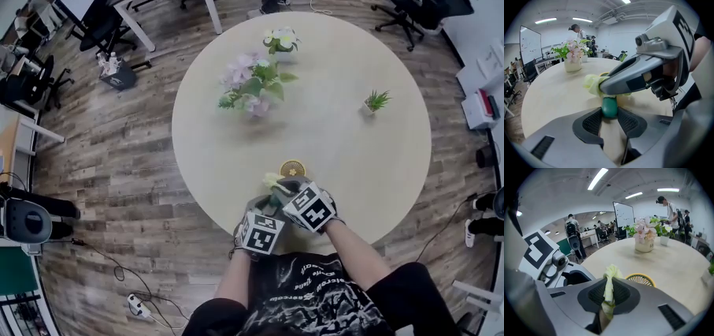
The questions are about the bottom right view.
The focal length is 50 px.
| pixel [621, 267] → the pale yellow-green cloth located at [609, 281] length | 10.5 cm |
| pixel [585, 247] minus pixel [654, 267] depth | 285.0 cm |
| camera range to the pale yellow-green cloth located at [609, 281] | 10.0 cm |
| pixel [586, 275] distance to camera | 12.2 cm |
| depth at pixel [604, 269] | 20.3 cm |
| estimated depth of pixel [644, 235] | 17.9 cm |
